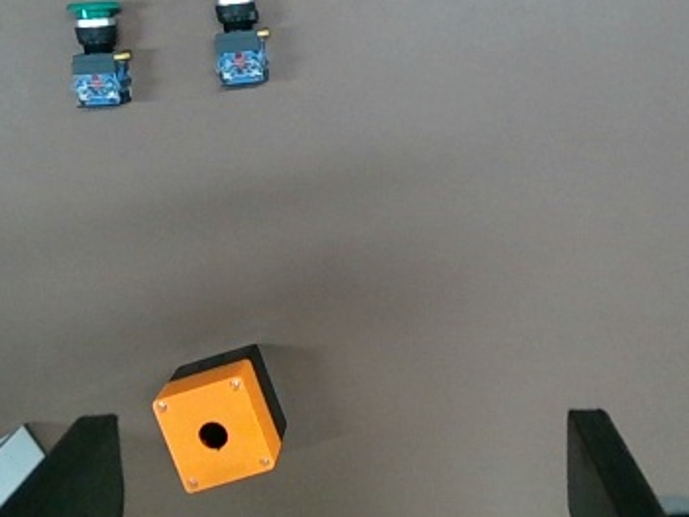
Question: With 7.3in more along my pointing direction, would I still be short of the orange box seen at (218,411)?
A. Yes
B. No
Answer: A. Yes

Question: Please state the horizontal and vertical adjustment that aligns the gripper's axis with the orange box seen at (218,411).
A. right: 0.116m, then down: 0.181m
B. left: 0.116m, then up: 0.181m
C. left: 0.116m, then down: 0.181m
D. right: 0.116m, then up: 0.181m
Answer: C. left: 0.116m, then down: 0.181m

